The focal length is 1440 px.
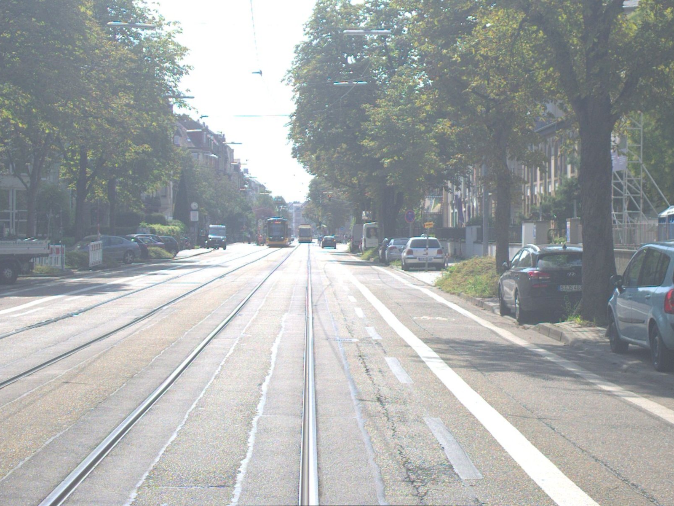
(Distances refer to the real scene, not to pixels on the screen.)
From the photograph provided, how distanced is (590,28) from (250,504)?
1770cm

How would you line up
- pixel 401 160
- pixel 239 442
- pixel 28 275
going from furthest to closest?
pixel 401 160
pixel 28 275
pixel 239 442

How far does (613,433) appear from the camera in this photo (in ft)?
38.6

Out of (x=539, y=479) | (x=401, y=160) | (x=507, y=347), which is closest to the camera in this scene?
(x=539, y=479)

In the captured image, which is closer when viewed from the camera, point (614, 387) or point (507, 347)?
point (614, 387)

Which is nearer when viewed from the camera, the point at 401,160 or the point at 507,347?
the point at 507,347

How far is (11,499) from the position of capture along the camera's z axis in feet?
27.2

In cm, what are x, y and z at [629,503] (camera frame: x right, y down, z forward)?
(175, 149, 863)

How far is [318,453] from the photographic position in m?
10.1

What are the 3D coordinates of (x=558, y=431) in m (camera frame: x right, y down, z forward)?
(1.83, 1.47, 11.96)

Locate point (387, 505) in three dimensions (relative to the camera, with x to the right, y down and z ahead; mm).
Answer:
(288, 1433, 8255)

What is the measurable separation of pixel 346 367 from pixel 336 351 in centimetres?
218

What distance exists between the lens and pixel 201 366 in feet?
55.1

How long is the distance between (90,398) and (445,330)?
11.3 meters

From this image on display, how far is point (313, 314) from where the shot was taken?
27.6m

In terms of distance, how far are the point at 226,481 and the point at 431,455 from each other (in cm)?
176

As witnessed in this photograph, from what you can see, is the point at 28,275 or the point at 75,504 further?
the point at 28,275

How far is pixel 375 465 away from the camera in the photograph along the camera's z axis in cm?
969

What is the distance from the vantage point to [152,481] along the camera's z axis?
358 inches

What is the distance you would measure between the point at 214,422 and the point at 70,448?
1705 millimetres

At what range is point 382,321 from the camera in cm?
2594

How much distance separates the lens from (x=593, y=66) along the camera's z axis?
27.7 metres

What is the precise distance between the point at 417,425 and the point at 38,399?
3.63 m
